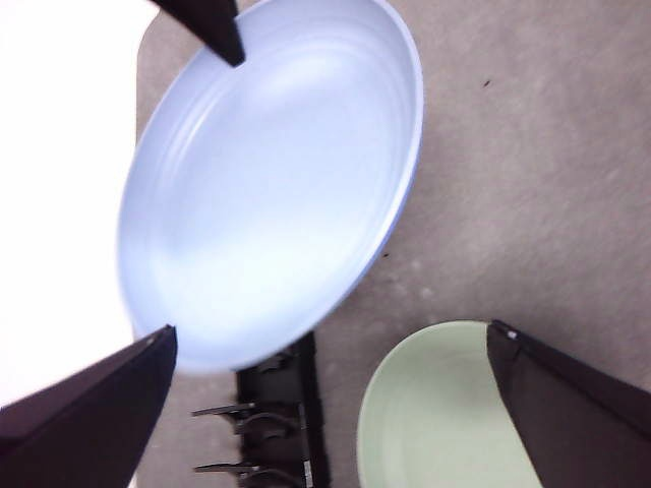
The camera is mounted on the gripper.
- Which one's nearer, the spot at (x=302, y=293) or the spot at (x=115, y=395)?
= spot at (x=115, y=395)
- Depth estimate for the blue plate at (x=263, y=184), please. Answer in centimetres. Digits only.
= 27.2
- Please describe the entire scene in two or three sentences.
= A tilted, pale blue plate occupies the upper left of the view, above part of a black object with thin prongs that resembles a rack. A pale green plate lies at the bottom, partly hidden by a dark gripper finger. The surface beneath is grey, and a very bright white area fills the left side.
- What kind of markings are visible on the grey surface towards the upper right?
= Faint mottling and a small dark speck
- Which is the more distant of the spot at (x=126, y=452) and the spot at (x=538, y=246)?
= spot at (x=538, y=246)
- Which is closest to the camera between the black rack at (x=275, y=417) and the green plate at (x=436, y=417)?
= green plate
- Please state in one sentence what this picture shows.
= The picture shows a pale blue plate, a pale green plate and a black rack-like object on a grey surface, with dark gripper parts at the edges of the view.
